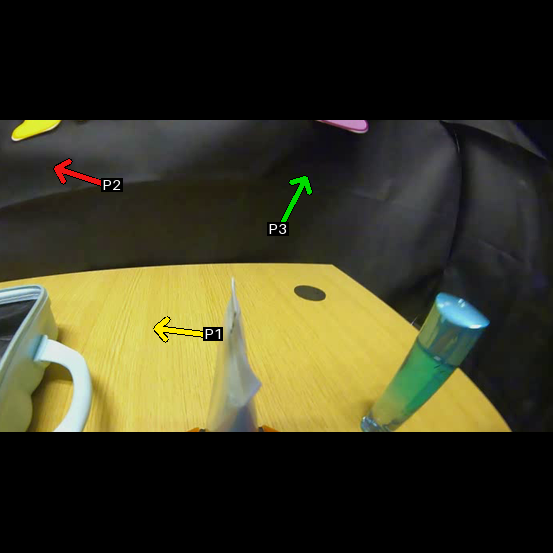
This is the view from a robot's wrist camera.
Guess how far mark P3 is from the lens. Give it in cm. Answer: 43.1 centimetres
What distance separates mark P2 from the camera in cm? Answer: 26.2 centimetres
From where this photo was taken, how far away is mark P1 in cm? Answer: 24.4 centimetres
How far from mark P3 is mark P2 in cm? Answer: 43.2 centimetres
